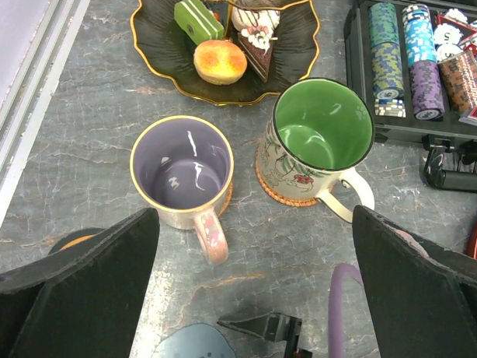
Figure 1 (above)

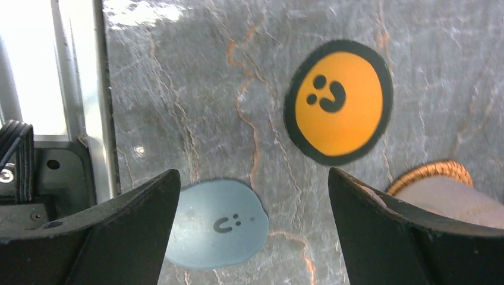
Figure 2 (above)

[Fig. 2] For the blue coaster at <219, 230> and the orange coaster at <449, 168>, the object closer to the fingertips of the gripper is the blue coaster.
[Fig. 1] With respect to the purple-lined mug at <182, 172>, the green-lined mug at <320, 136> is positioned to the right in the frame.
